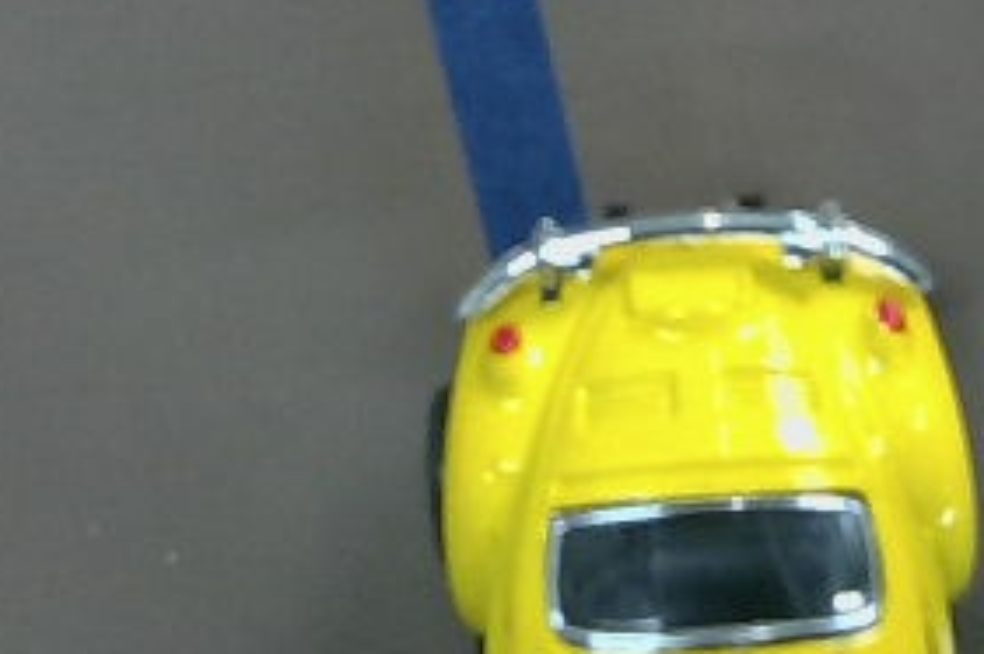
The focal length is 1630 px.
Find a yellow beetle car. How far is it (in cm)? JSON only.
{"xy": [705, 494], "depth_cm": 12.6}
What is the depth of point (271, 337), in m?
0.159
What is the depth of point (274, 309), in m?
0.158
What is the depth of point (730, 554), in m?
0.125
